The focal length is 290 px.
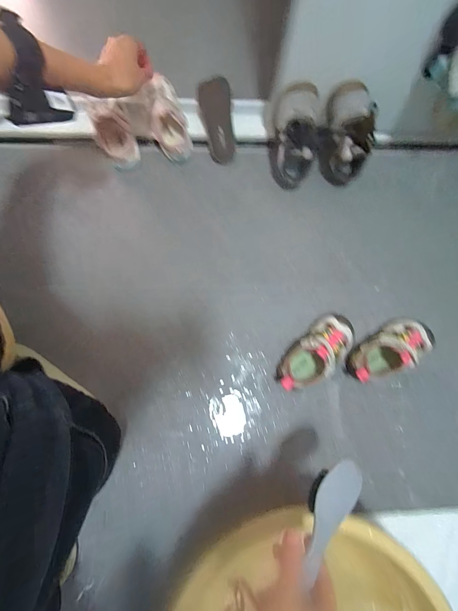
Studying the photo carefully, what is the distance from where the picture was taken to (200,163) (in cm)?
60.6

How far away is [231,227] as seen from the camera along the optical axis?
0.59 meters

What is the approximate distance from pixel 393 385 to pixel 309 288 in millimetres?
228

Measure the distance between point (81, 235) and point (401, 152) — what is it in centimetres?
67.8

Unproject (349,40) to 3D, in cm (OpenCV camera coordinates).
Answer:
(22.0, -48.6, 53.5)

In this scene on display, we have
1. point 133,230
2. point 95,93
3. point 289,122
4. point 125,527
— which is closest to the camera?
point 95,93

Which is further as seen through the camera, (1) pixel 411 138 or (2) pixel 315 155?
(1) pixel 411 138

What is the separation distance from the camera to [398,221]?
59.4 centimetres

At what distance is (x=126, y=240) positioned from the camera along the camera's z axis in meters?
0.57

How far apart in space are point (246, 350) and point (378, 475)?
294mm

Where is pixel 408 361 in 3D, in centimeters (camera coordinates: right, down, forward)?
(28.2, 8.8, 45.8)

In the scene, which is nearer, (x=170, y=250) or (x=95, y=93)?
(x=95, y=93)

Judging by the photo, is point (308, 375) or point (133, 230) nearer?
point (308, 375)

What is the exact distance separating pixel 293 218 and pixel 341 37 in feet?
1.08

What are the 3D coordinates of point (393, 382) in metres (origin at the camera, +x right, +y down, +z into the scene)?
(0.297, 0.140, 0.527)

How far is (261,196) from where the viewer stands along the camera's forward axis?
1.965 feet

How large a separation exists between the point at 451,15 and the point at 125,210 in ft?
1.92

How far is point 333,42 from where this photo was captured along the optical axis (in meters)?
0.54

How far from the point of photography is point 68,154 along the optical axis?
59.7 centimetres

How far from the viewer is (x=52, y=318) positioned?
0.52 meters

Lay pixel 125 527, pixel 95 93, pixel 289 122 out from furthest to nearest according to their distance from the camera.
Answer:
pixel 289 122 > pixel 125 527 > pixel 95 93

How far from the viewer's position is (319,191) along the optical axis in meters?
0.59

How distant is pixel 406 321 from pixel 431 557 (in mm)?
375
